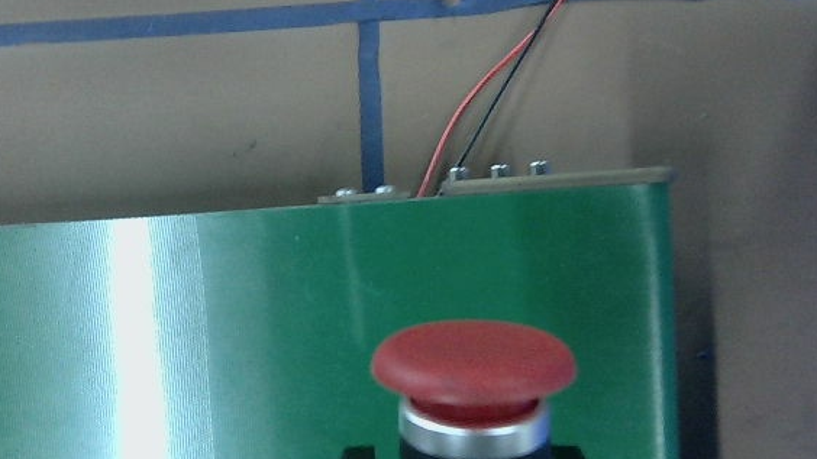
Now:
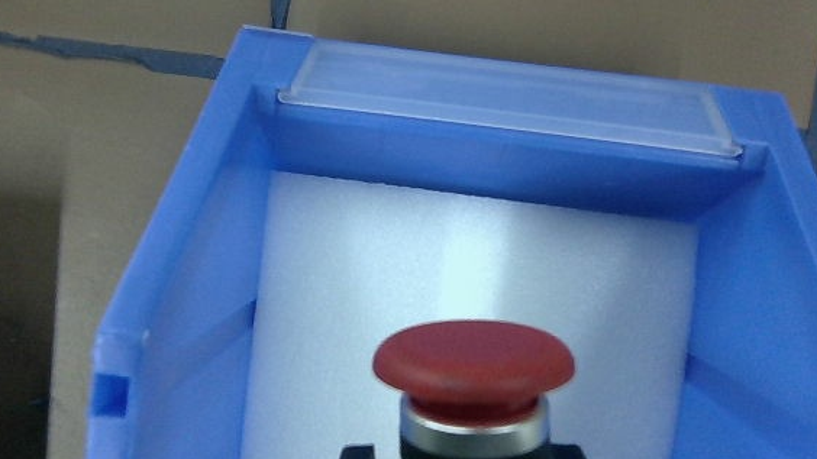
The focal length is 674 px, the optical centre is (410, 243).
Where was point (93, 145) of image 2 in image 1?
[735, 82]
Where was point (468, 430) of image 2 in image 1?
moved
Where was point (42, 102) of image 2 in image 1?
[678, 47]
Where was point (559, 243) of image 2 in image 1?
out of view
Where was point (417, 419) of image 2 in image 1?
moved
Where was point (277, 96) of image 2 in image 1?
out of view
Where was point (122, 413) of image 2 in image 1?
out of view
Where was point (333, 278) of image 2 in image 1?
out of view
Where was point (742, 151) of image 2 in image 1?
out of view
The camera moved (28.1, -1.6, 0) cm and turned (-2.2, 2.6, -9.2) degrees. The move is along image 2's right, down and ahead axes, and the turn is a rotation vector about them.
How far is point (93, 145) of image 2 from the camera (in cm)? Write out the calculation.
Same point in image 1: (735, 82)
Lens distortion: small
Without the rotation = (735, 82) rotated by (2.2, -2.6, 9.2) degrees = (724, 109)
Parallax in x = 724 − 93 = 631 px
Pixels from centre = 724 − 410 = 314 px
Depth = (focal length × move right − pixels from centre × move ahead) / parallax = (674 × 28.1 − 314 × 0) / 631 = (18939.4 − 0) / 631 = 18939.4 / 631 = 30.0 cm
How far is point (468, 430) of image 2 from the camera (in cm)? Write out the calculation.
Same point in image 1: it moved, so can't triangulate
Estimated depth ≈ 13.1 cm
